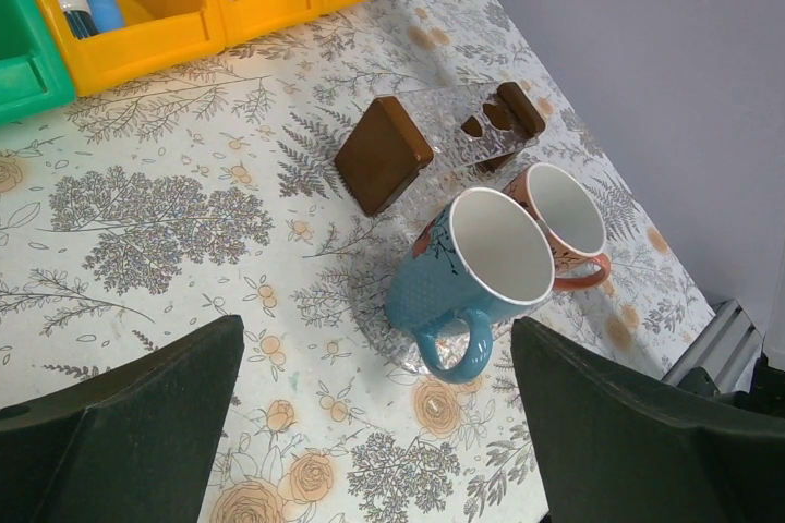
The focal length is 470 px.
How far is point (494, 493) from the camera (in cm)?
33.1
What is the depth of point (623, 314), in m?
0.515
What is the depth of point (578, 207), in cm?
36.9
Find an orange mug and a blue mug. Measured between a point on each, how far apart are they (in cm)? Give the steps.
Orange mug: at (557, 202), depth ≈ 36.9 cm
Blue mug: at (483, 291), depth ≈ 26.1 cm
Gap across the image ≈ 10.4 cm
Depth gap = 36.9 − 26.1 = 10.8 cm
Straight-line distance = √(gap across the image² + depth gap²) = √(10.4² + 10.8²) = 15.0 cm
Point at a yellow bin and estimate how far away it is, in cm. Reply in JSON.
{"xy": [172, 33], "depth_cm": 31.7}
